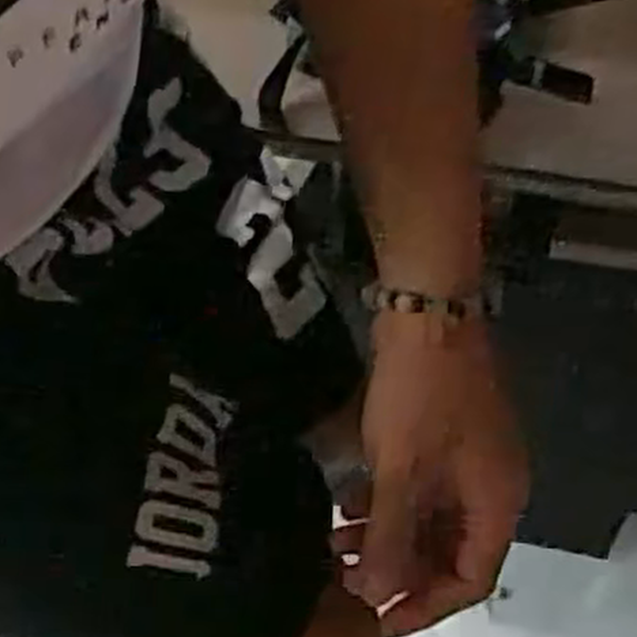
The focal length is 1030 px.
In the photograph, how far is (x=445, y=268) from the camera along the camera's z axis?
16.94 inches

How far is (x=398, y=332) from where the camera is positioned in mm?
430

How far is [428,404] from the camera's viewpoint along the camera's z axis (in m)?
0.42

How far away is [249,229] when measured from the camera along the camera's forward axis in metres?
0.60

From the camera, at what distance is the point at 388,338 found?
1.428ft

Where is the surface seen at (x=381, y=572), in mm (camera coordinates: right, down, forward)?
(27, 110, 437)

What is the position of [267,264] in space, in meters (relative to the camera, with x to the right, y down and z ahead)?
(-0.031, -0.031, 0.613)

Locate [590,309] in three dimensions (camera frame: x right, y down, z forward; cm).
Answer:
(25.2, -0.6, 98.4)

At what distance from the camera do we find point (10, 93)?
282 mm

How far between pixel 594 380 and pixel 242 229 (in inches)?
19.03

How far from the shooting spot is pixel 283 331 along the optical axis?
2.030ft

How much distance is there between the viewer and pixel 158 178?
1.825 feet

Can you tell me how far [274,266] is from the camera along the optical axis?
2.027ft
